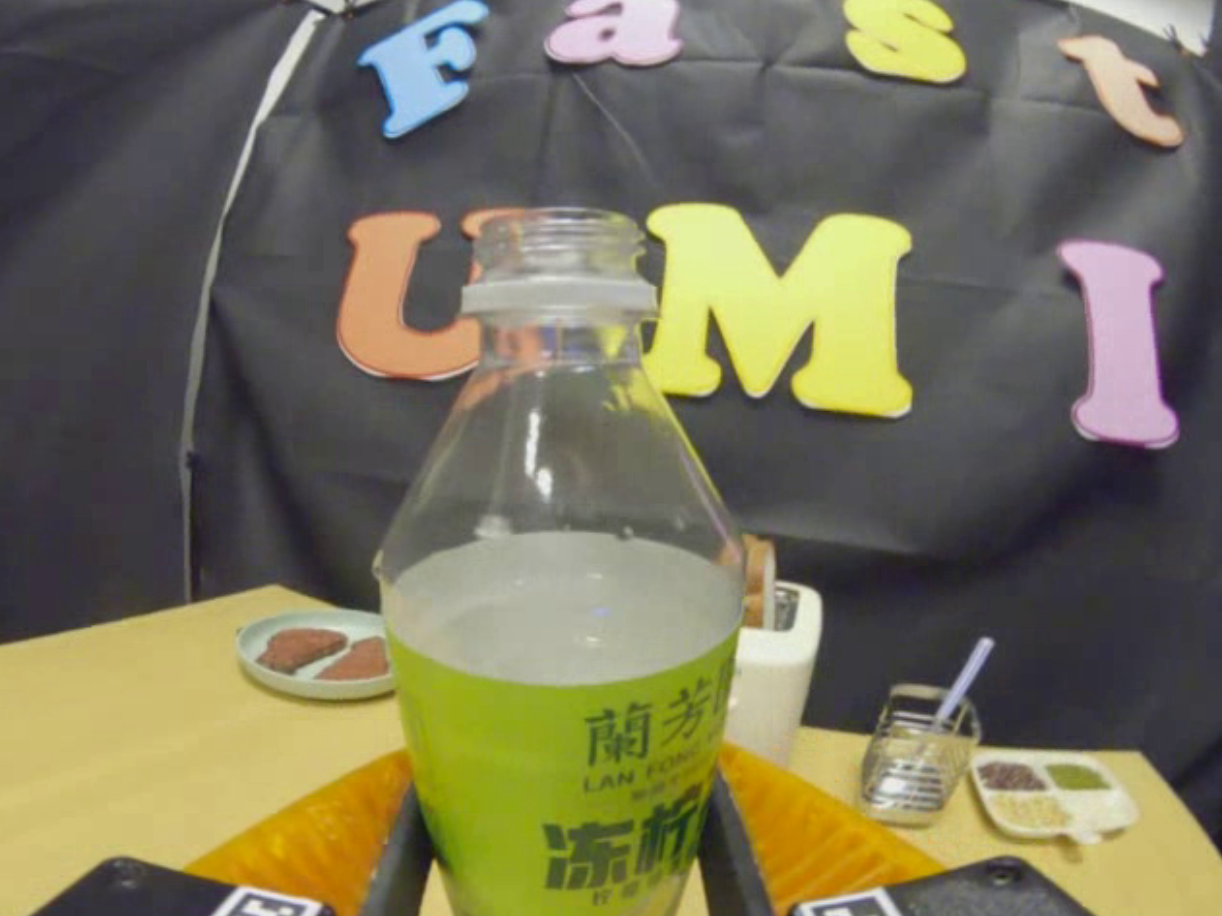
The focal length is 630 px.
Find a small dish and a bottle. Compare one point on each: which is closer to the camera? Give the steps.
Small dish: at (363, 626), depth: about 66.3 cm
Bottle: at (560, 562), depth: about 8.7 cm
Compare the depths: 8.7 < 66.3
Answer: bottle
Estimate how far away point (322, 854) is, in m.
0.09
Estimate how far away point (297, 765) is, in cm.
40.1
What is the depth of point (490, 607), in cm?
8.7
